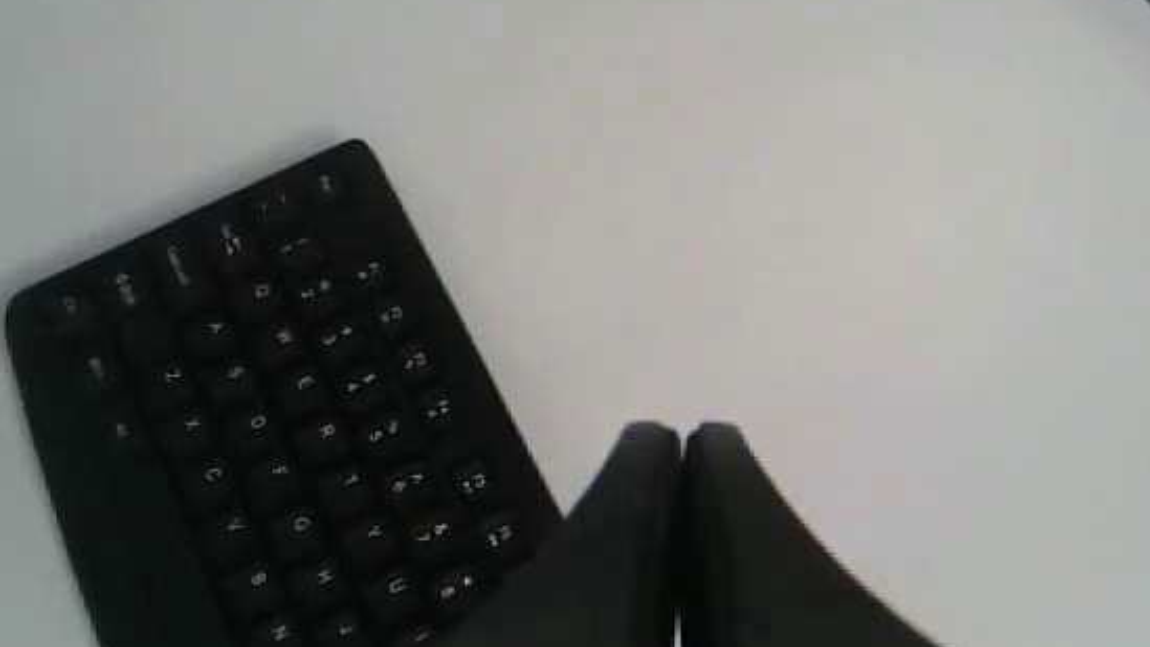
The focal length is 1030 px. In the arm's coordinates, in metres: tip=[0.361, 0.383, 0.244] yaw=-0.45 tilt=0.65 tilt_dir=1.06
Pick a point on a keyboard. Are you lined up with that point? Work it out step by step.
Keyboard: pixel (296, 484)
Going straight down, the gripper lands at: (623, 566)
Error right in the picture ≈ -0.108 m
Error up in the picture ≈ 0.024 m
Picture right, in the arm's axes = (cos(yaw), sin(yaw)) = (cos(-0.45), sin(-0.45)) = (0.900, -0.435)
Picture up, in the arm's axes = (-sin(yaw), cos(yaw)) = (0.435, 0.900)
Move = error right * picture right + error up * picture up = -0.108 * (0.900, -0.435) + 0.024 * (0.435, 0.900) = (-0.087, 0.069) m
New position = tip + move = (0.361, 0.383) + (-0.087, 0.069) = (0.274, 0.452) m
Length of the move = sqrt((-0.087)^2 + 0.069^2) = 0.111 m
Lined up (within 0.02 m)? 0.111 >= 0.02, so no
